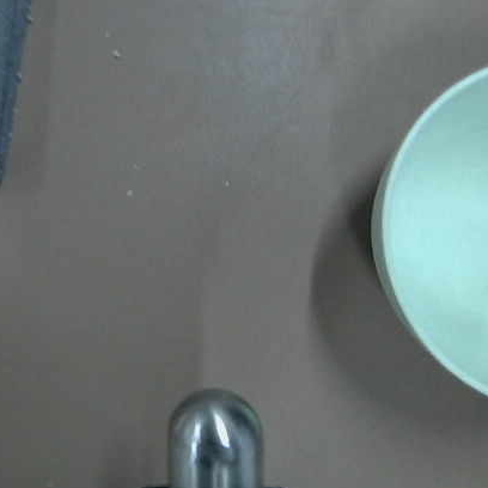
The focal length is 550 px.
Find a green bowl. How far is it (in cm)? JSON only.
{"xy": [461, 200], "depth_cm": 26.0}
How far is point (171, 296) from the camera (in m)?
0.263
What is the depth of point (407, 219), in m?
0.253
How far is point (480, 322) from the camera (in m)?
0.254
